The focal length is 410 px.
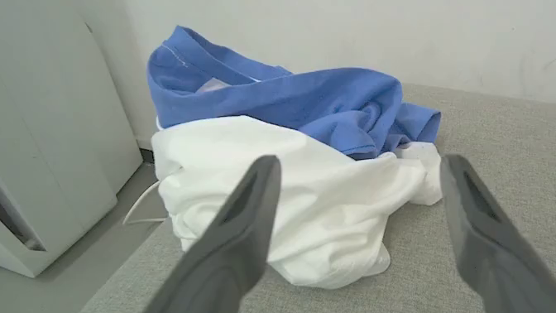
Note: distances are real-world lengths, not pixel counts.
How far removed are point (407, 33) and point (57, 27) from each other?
62.8 cm

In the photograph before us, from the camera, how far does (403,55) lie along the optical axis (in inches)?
24.70

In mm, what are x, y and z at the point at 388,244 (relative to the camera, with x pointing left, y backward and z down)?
(-76, -276, 62)

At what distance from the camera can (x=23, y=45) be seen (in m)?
0.75

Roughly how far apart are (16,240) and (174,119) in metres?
0.63

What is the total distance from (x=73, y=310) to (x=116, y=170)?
32.0cm

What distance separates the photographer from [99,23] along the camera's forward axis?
36.57 inches

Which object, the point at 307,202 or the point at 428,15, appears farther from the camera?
the point at 428,15

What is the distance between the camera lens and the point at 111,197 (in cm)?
100.1

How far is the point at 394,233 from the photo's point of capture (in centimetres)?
28.2

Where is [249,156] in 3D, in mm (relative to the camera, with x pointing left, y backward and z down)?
(17, -269, 0)

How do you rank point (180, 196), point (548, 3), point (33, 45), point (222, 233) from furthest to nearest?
point (33, 45) > point (548, 3) > point (180, 196) > point (222, 233)

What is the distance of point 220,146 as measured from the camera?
28.5 cm

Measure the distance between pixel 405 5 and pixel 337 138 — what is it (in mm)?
403

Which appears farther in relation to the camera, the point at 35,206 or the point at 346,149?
the point at 35,206

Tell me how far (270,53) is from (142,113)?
41.6 centimetres

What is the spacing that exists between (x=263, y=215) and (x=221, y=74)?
11.99 inches

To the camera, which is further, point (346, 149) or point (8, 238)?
point (8, 238)

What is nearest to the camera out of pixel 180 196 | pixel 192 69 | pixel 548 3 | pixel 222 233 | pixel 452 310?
pixel 222 233

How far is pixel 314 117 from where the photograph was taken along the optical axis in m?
0.33

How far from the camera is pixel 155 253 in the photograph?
13.00 inches

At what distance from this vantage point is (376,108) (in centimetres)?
31.6

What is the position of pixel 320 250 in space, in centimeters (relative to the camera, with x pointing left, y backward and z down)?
(-2.5, -24.1, 5.5)
